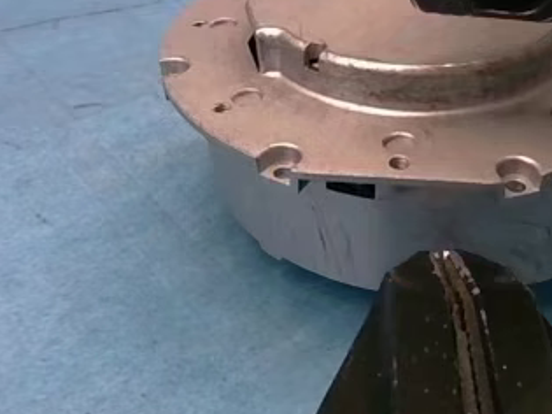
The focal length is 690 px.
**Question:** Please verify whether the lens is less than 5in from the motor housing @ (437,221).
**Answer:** Yes.

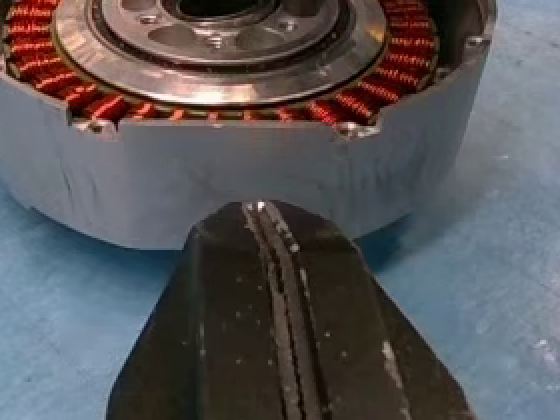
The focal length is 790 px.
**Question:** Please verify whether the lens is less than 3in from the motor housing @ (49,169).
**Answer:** No.

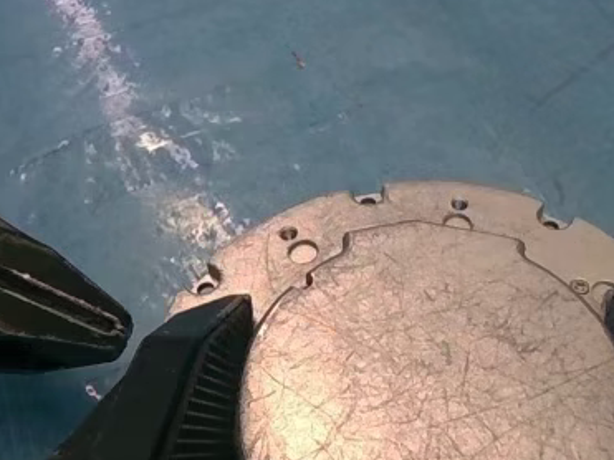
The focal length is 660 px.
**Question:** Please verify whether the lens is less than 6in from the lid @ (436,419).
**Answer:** Yes.

